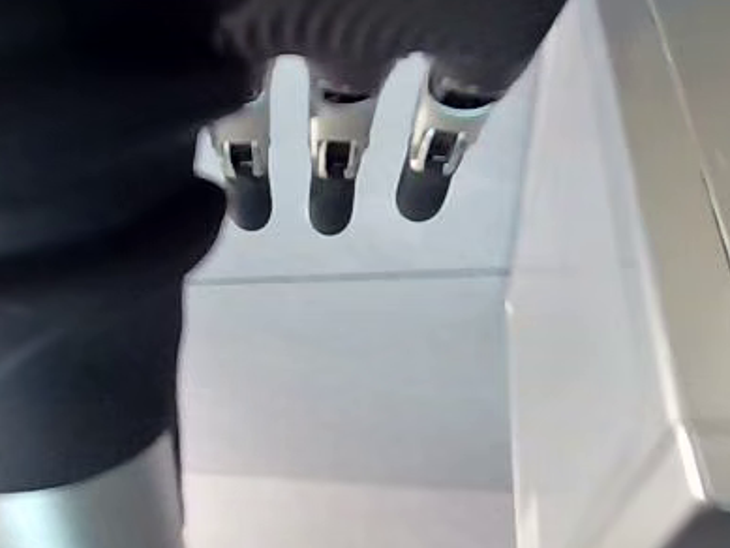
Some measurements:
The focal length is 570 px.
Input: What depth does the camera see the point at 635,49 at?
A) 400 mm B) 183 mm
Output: A)
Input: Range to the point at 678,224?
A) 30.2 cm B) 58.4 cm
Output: A)
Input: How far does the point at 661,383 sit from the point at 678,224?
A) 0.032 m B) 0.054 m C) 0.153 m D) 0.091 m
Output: D)
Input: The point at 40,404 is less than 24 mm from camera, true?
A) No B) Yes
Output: A)
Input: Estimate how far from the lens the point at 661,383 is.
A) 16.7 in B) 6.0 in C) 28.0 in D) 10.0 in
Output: D)
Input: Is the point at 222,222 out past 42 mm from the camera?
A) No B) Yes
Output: B)
